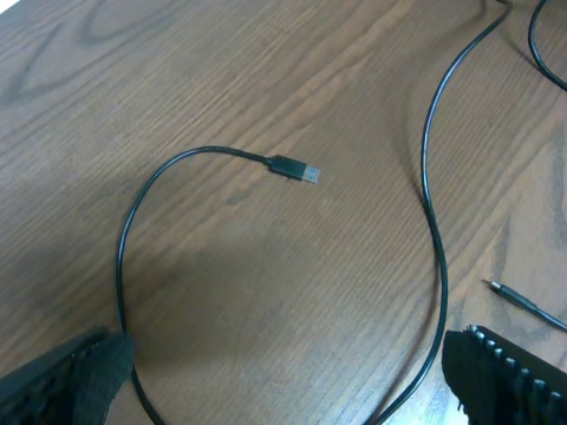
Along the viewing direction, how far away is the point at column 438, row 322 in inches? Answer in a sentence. As far as I can tell, the point at column 438, row 322 is 10.7 inches from the camera.
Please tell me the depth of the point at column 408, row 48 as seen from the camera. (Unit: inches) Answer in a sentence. The estimated depth of the point at column 408, row 48 from the camera is 14.7 inches.
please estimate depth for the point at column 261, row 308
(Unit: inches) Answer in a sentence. The picture puts the point at column 261, row 308 at a depth of 11.1 inches.
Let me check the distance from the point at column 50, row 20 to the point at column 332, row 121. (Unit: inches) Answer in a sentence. The distance separating the point at column 50, row 20 and the point at column 332, row 121 is roughly 12.6 inches.
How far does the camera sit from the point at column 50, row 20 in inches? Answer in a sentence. Measured from the camera, the point at column 50, row 20 is 16.0 inches away.
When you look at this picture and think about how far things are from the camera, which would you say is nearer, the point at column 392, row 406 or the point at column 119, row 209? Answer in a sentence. Between the point at column 119, row 209 and the point at column 392, row 406, the nearer to the camera turns out to be the point at column 392, row 406.
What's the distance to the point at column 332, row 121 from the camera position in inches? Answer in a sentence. The camera sees the point at column 332, row 121 at a depth of 13.5 inches.
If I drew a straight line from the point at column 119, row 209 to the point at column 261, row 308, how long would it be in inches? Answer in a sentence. In the real scene, the point at column 119, row 209 and the point at column 261, row 308 are separated by 5.6 inches, point to point.
